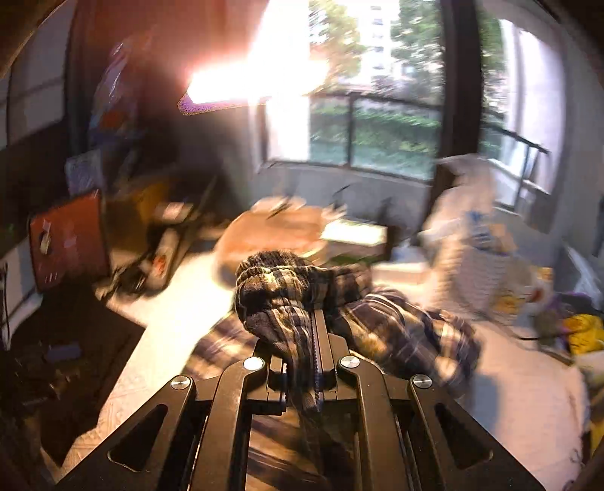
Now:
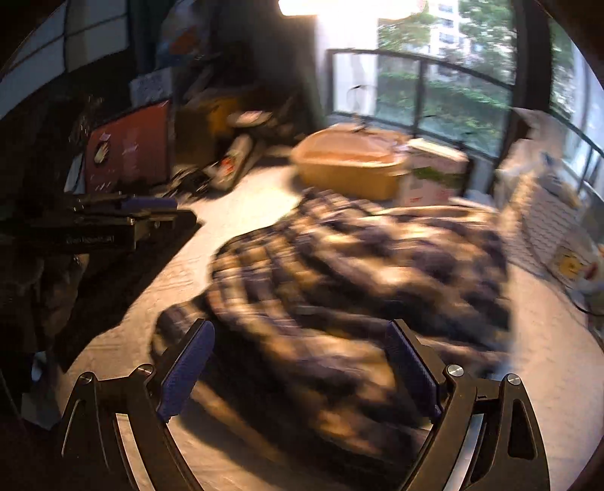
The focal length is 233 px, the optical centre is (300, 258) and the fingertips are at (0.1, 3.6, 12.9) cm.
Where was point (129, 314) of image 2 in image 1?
[102, 418]
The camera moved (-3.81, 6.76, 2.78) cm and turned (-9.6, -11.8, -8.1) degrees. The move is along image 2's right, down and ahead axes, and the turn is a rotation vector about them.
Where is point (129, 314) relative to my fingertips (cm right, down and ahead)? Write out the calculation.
Match in image 1: (102, 418)
Lens distortion: too large to triangulate
Depth ≈ 19.8 cm
Right of the camera ≈ -18.6 cm
Down from the camera ≈ 6.1 cm
Offset = (right, down, depth) − fingertips = (-18.6, 6.1, 19.8) − (0.1, 3.6, 12.9) = (-18.7, 2.5, 6.9) cm
Is that point where the fingertips would close? no
